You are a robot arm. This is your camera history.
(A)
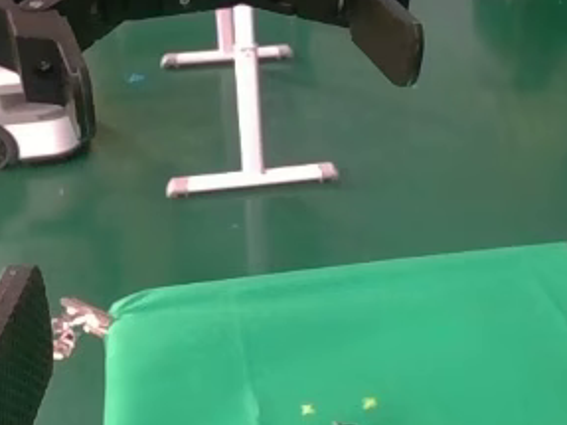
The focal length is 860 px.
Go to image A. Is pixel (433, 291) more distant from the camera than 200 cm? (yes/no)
No.

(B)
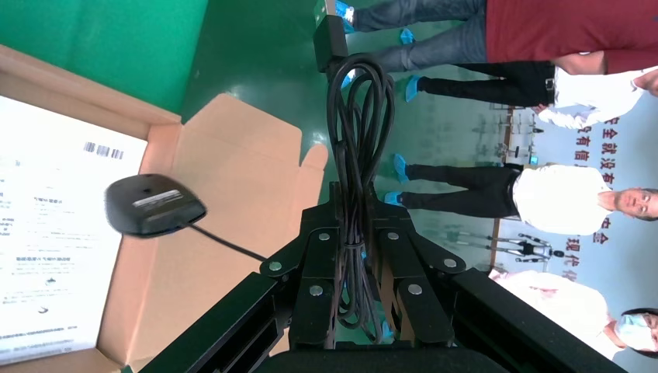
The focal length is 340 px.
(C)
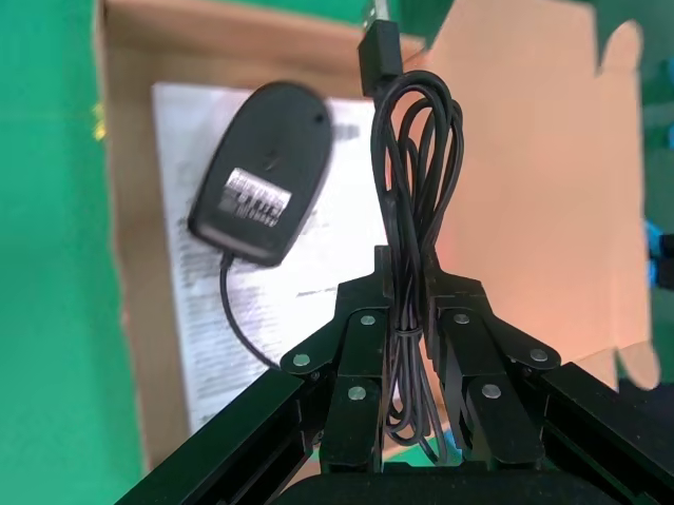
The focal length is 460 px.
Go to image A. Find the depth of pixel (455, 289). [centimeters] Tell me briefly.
From where the picture was taken, pixel (455, 289) is about 95.3 cm away.

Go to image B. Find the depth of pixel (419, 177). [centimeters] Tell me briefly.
The camera sees pixel (419, 177) at a depth of 208.1 cm.

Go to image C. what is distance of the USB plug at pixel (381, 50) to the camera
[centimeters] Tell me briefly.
The USB plug at pixel (381, 50) lies at roughly 14.3 cm from the camera.

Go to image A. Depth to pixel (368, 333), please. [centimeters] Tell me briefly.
Measured from the camera, pixel (368, 333) is 88.8 cm away.

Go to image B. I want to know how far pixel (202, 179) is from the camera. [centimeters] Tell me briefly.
The z-distance from the camera to pixel (202, 179) is 33.9 cm.

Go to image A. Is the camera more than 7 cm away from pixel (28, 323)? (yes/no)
Yes.

